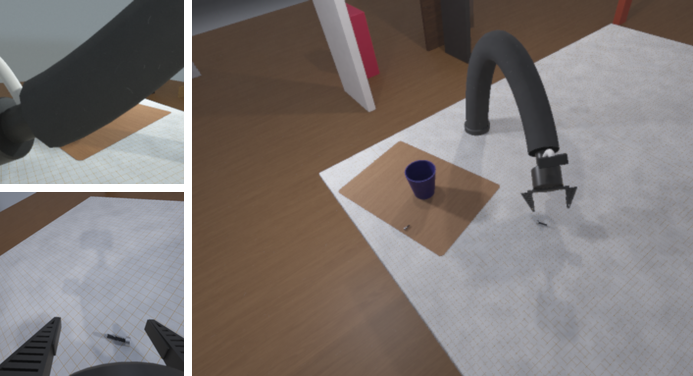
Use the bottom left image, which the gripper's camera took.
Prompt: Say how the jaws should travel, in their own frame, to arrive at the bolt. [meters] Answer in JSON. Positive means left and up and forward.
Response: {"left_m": -0.028, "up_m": -0.046, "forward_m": 0.021}

